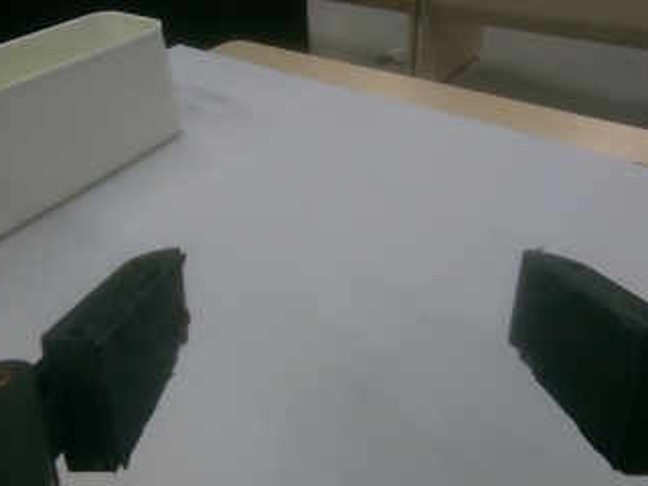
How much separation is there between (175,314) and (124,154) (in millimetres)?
321

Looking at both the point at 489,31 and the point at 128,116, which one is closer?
the point at 128,116

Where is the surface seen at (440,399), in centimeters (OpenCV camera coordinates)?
(5.5, 7.5, 21.1)

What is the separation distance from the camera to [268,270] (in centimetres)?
27.8

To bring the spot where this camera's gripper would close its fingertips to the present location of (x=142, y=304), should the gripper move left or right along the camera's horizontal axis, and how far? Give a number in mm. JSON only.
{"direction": "left", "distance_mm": 36}

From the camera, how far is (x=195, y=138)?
0.401 metres

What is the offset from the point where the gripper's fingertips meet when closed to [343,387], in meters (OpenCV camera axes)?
(0.004, 0.065, 0.105)

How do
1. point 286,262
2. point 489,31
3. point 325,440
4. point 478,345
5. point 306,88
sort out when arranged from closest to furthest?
point 325,440 < point 478,345 < point 286,262 < point 306,88 < point 489,31

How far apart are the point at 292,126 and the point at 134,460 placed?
303 mm

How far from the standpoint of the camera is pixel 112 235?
309 mm

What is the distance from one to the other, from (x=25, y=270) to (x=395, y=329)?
9.67 inches

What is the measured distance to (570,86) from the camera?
1870 mm

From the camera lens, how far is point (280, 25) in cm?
147.0

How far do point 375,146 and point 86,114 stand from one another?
0.751 ft

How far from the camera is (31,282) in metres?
0.279

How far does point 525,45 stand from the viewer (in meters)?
2.197

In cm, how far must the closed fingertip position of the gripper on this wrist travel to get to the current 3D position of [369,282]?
15.6

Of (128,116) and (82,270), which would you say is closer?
(82,270)

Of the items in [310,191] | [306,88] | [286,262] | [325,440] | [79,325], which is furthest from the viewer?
[306,88]

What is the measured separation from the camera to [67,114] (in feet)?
1.024

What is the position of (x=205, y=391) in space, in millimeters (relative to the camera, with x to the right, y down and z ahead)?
(-60, 75, 218)

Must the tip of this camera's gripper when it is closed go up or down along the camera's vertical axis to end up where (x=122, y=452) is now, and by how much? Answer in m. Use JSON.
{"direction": "down", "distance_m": 0.026}

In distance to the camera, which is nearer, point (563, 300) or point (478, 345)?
point (563, 300)

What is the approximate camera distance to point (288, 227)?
1.003ft

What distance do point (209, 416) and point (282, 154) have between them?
22.9 centimetres

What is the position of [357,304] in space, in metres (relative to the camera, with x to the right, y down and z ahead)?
(0.019, 0.035, 0.254)

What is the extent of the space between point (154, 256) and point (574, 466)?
7.62 inches
